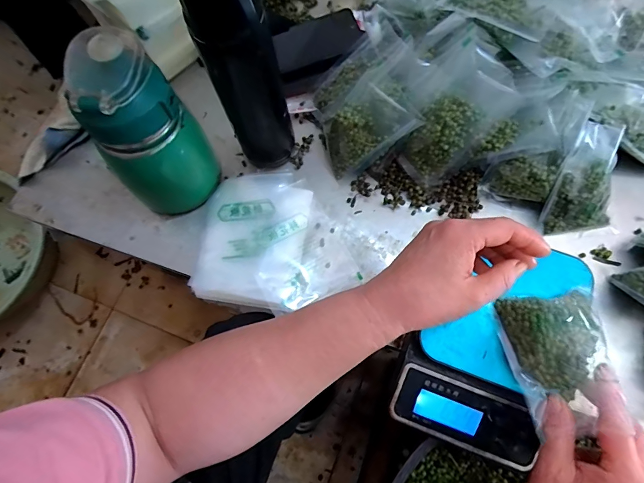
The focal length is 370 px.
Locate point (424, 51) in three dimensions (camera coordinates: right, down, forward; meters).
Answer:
(0.113, -0.209, 0.403)

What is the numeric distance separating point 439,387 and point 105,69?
1.346 feet

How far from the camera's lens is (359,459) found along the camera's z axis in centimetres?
76.3

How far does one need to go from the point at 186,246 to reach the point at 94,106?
0.184 meters

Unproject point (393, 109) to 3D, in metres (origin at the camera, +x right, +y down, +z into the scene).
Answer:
(0.079, -0.145, 0.403)

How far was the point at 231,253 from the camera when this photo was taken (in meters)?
0.420

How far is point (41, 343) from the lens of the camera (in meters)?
0.858

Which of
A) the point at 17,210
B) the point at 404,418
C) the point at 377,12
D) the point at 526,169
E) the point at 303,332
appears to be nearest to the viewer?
the point at 303,332

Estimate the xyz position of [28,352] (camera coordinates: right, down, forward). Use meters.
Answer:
(-0.686, 0.258, 0.856)

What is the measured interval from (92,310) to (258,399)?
31.02 inches

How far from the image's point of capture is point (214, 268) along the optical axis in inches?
16.29

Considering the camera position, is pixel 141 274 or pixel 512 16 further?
pixel 141 274

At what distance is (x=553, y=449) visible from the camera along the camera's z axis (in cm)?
28.2

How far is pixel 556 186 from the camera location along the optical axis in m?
0.402

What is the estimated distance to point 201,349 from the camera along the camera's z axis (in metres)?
0.303

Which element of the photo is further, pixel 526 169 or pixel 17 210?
pixel 17 210

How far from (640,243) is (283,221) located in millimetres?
406

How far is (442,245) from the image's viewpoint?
10.32 inches

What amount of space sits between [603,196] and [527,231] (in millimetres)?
206

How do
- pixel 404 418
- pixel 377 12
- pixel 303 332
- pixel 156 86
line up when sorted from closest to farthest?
pixel 303 332
pixel 156 86
pixel 404 418
pixel 377 12

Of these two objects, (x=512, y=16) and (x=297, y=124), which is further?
(x=297, y=124)

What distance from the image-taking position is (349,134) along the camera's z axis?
41.3cm

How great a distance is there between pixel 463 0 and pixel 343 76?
0.488 ft
